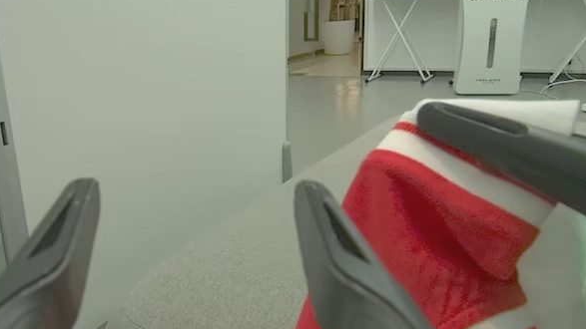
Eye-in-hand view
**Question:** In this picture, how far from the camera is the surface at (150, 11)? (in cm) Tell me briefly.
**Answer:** I'd estimate 89.2 centimetres.

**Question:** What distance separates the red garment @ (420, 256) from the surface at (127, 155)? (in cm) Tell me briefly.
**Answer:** Somewhere around 79.0 centimetres.

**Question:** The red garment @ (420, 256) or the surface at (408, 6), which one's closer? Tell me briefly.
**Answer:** The red garment @ (420, 256), I think.

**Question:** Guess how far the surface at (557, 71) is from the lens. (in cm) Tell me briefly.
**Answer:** Depth: 329.5 centimetres.

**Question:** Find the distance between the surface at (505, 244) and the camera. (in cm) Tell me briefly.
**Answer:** I'd say 16.9 centimetres.

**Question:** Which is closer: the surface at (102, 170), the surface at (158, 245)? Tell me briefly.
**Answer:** The closer one is the surface at (102, 170).

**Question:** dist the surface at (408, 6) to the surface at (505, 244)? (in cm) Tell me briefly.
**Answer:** roughly 381.2 centimetres

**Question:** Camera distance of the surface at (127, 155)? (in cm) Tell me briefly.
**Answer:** 88.1 centimetres.

